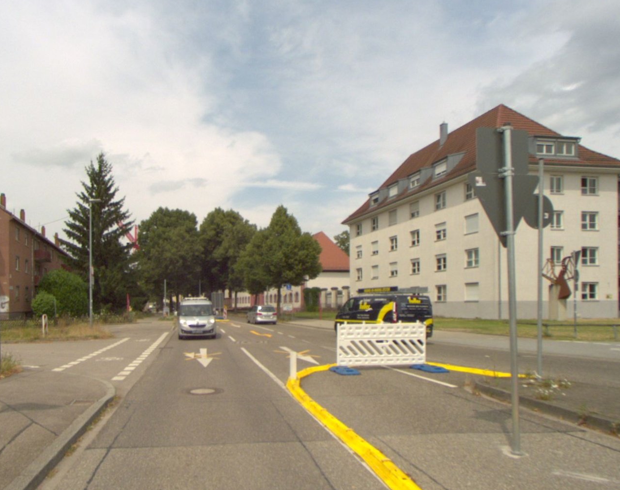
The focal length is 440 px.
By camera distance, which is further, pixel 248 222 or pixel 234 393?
pixel 248 222

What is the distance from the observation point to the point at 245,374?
1025 centimetres

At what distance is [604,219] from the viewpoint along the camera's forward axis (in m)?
40.5

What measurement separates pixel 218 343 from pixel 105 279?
30.9 meters

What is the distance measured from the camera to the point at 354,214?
5821 cm

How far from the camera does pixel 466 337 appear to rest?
22.9 metres

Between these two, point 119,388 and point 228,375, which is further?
point 228,375

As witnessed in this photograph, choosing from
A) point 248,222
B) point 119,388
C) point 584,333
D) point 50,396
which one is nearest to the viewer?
point 50,396

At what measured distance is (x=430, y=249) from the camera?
44133mm

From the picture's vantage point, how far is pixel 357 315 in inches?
786

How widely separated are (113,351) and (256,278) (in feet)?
118

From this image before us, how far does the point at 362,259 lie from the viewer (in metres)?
56.0

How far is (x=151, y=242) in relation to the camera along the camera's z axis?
70.5m

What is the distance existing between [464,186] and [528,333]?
19165 millimetres

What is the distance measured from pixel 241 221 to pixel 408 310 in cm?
4806

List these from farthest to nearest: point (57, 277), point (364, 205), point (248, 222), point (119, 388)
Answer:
point (248, 222) > point (364, 205) > point (57, 277) > point (119, 388)

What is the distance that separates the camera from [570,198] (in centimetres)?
3962

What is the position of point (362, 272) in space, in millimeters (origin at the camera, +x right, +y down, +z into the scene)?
(5579, 3517, 56328)

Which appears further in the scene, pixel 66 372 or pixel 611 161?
pixel 611 161

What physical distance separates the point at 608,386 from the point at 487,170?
7.22 metres

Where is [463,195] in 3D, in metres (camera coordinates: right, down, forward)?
(11.71, -3.71, 40.62)

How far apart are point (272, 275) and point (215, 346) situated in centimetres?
2708

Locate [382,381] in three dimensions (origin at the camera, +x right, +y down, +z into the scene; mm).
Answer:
(1427, 2880, 9604)
